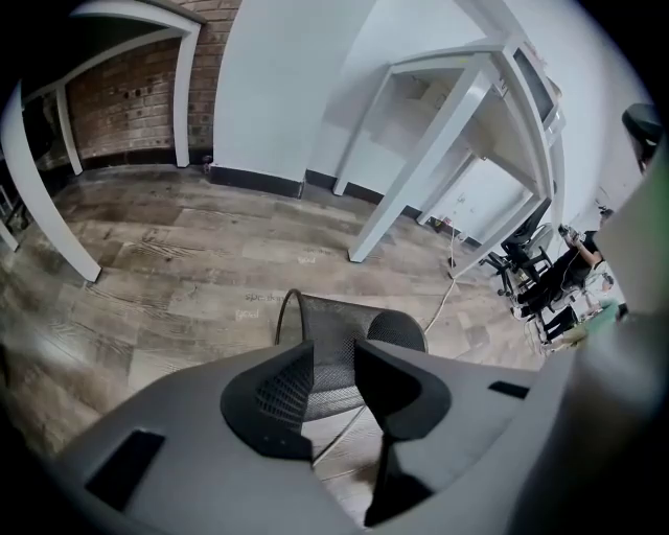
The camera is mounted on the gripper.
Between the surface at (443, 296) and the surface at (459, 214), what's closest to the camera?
surface at (443, 296)

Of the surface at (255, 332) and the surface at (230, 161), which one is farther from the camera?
surface at (230, 161)

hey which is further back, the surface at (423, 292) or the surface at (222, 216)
surface at (423, 292)

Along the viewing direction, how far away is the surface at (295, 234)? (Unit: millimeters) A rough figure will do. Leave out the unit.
571

